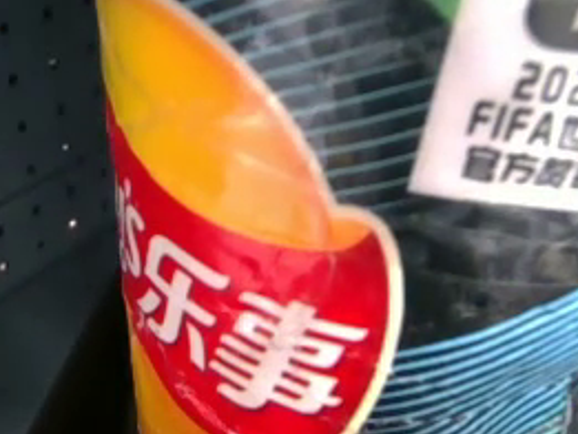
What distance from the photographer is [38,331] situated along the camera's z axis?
1.243 ft

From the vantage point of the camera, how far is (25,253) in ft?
1.286

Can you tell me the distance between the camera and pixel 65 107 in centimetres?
37.4

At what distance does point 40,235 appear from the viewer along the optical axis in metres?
0.397
